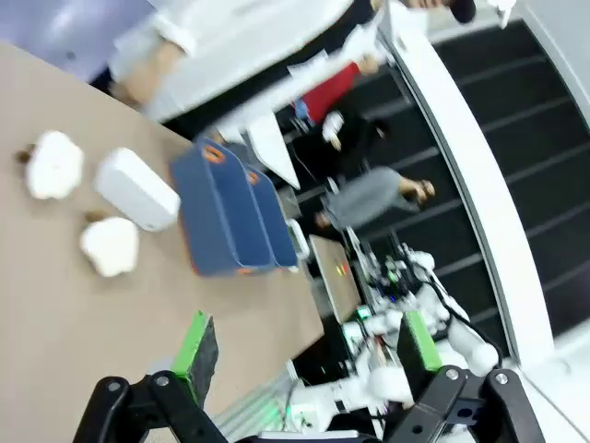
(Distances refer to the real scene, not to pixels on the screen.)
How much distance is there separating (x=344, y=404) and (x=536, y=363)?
12.572ft

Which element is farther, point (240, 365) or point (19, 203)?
point (240, 365)

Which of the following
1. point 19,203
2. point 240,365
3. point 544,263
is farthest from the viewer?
point 544,263

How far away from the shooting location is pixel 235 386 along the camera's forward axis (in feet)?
1.893

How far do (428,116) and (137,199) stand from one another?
14.710ft

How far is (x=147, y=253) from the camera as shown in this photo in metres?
0.500

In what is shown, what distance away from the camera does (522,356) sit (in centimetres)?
335.2

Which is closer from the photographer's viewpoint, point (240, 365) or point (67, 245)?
point (67, 245)

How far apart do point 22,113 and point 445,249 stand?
14.458ft

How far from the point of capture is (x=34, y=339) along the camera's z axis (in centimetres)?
26.1

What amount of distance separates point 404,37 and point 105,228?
16.900 ft

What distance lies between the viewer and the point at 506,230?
3632mm

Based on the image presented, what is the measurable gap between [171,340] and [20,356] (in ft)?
0.839

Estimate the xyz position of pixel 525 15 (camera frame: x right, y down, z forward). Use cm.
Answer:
(357.1, -326.0, 349.1)

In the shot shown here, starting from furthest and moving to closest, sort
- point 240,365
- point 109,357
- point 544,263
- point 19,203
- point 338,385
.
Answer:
point 544,263
point 338,385
point 240,365
point 109,357
point 19,203

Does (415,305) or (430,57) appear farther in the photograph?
(430,57)

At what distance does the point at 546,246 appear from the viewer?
3.416 meters

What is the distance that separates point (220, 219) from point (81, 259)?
10.44 inches

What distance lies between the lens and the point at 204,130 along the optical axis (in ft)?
2.871

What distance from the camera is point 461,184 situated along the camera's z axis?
3952 mm

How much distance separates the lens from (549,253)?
133.55 inches

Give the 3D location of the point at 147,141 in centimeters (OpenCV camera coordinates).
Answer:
(-29.4, -17.0, 61.1)

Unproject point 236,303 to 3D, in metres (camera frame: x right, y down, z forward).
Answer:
(-0.128, 0.167, 0.711)
